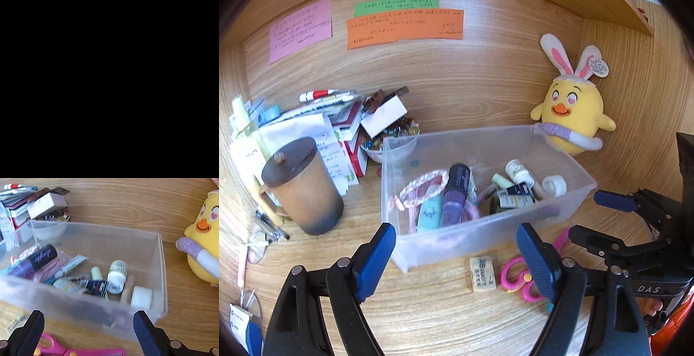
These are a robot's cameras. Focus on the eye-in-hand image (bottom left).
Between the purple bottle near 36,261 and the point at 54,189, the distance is 7.7 in.
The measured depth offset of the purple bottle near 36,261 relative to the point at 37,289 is 2.1 in.
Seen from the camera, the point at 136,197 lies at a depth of 12.8 in.
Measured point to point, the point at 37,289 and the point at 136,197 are 11.4 in apart.
